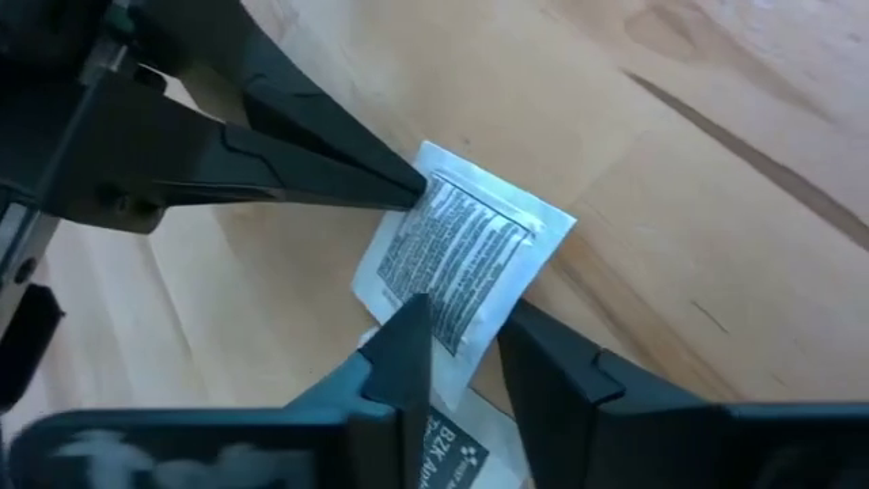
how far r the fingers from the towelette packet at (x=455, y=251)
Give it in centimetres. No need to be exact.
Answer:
Around 2 centimetres to the towelette packet at (x=455, y=251).
